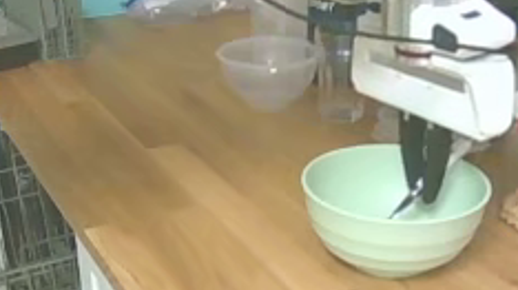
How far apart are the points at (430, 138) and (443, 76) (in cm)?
7.4
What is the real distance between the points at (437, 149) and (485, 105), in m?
0.101
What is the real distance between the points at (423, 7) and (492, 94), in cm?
10.0
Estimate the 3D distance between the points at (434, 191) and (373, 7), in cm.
20.0
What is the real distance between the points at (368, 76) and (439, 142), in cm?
10.8
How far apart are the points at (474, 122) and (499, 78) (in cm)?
4.4
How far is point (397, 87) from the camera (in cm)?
87.0
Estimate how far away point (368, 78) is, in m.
0.907
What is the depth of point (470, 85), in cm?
77.2
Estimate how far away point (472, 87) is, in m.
0.770
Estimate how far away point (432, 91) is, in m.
0.827
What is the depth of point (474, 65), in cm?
76.2
